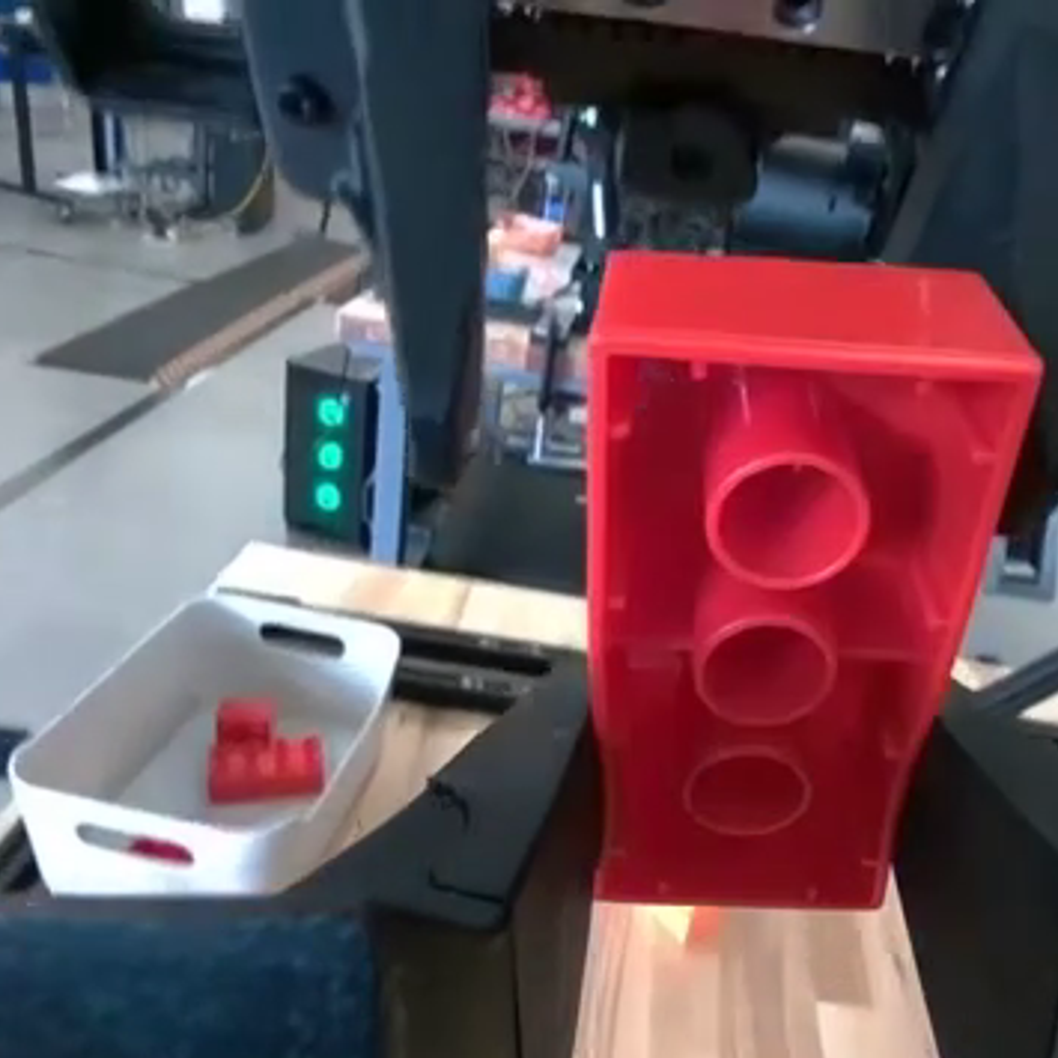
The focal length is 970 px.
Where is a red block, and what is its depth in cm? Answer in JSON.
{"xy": [815, 388], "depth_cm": 7.5}
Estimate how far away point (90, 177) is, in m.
5.077
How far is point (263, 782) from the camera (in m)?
0.569
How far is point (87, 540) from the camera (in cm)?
240.6
